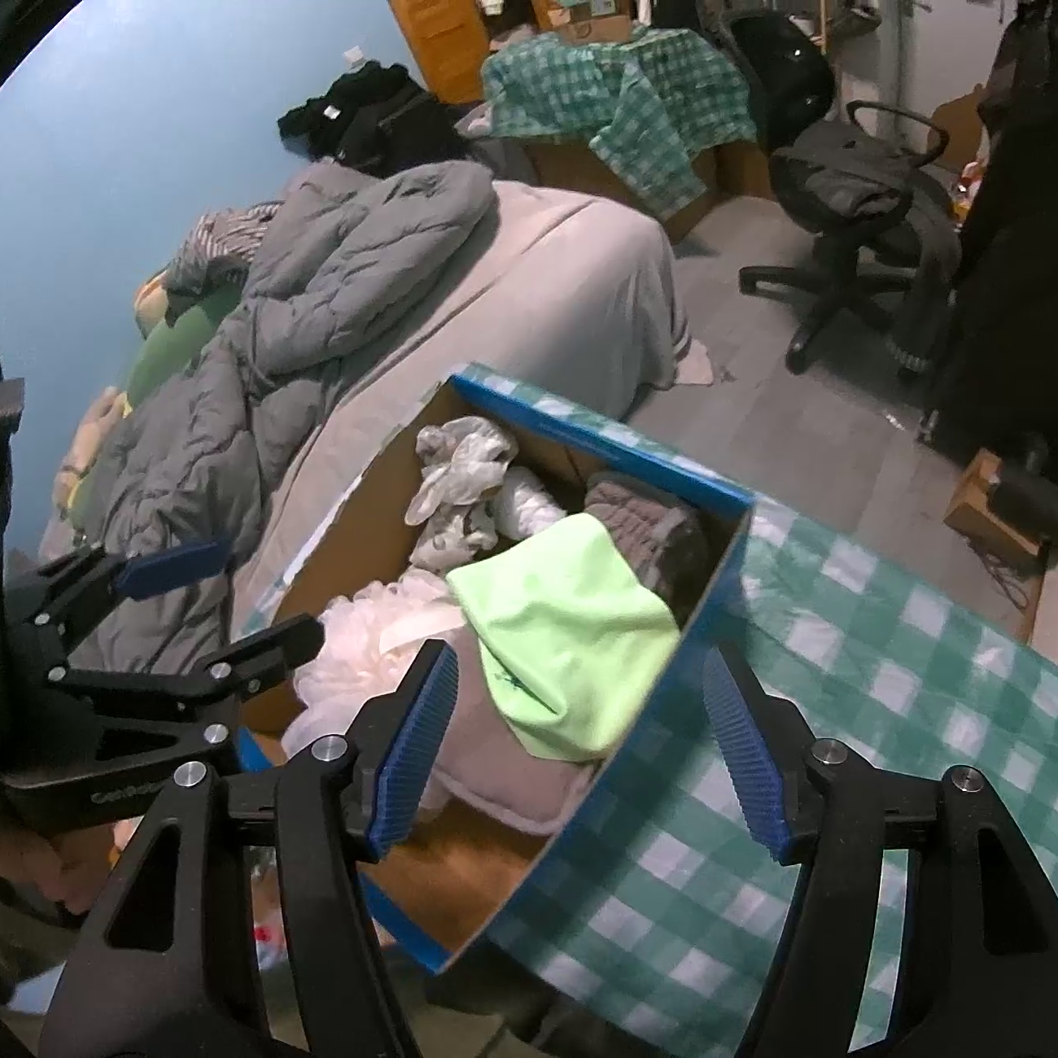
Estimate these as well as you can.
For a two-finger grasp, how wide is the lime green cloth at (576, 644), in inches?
4 in or so.
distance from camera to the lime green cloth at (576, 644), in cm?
26 cm or so.
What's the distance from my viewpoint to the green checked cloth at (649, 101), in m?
About 1.00 m from the camera.
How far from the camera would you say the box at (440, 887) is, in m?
I'd estimate 0.27 m.
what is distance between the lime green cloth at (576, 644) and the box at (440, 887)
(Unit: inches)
Straight line: 8 in.
